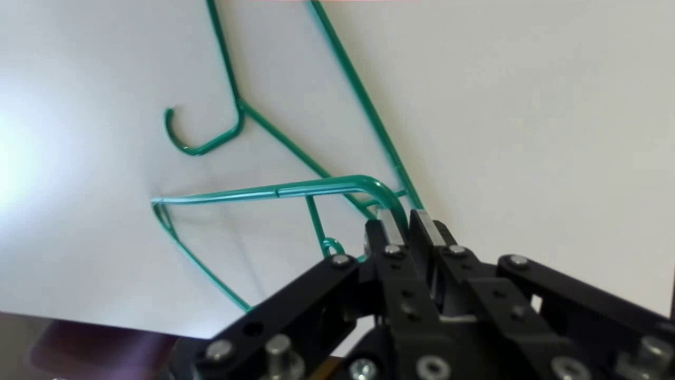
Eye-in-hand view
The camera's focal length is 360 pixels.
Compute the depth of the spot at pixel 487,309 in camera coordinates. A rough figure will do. 0.09 m
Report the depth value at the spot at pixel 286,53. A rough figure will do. 0.32 m
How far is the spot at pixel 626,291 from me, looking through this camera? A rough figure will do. 0.31 m
